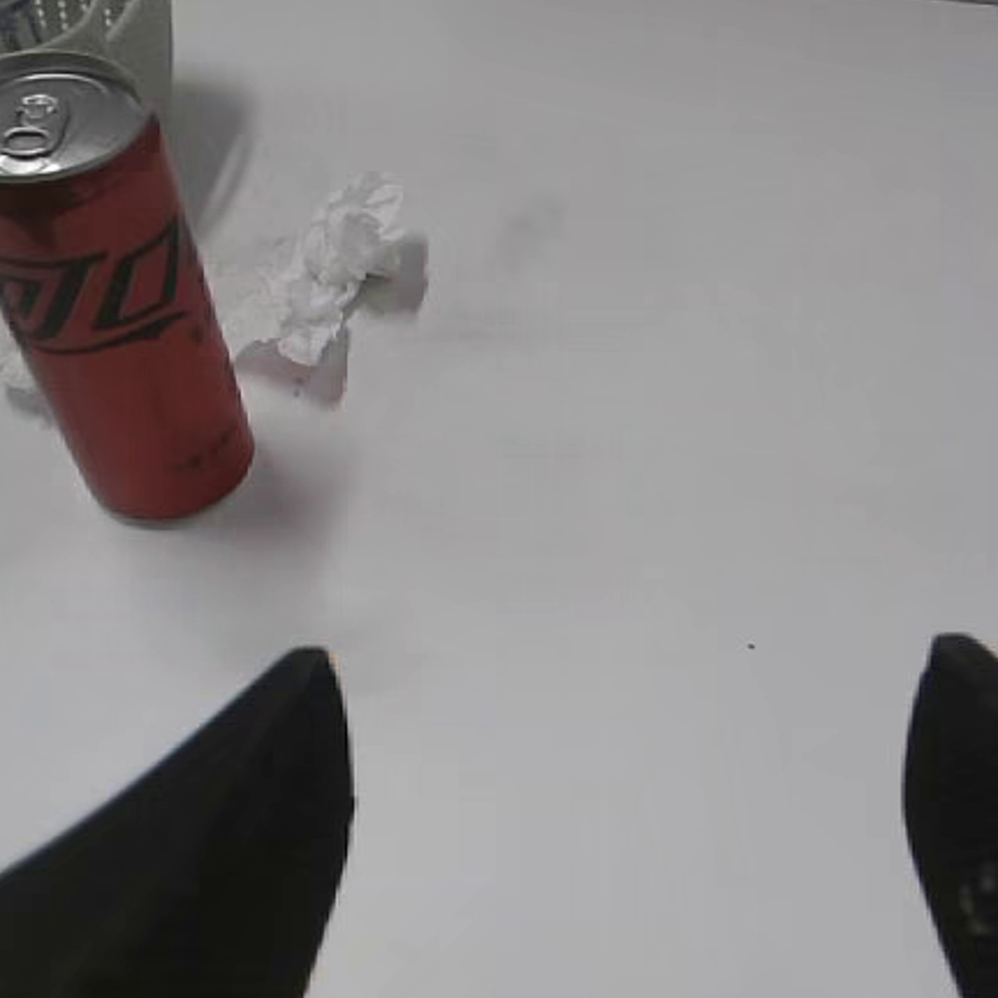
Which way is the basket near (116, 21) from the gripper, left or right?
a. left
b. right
a
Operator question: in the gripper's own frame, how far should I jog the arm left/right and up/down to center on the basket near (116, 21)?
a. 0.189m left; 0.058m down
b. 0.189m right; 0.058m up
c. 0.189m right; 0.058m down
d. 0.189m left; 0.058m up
d
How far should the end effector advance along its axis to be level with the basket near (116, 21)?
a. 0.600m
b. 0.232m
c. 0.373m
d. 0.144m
c
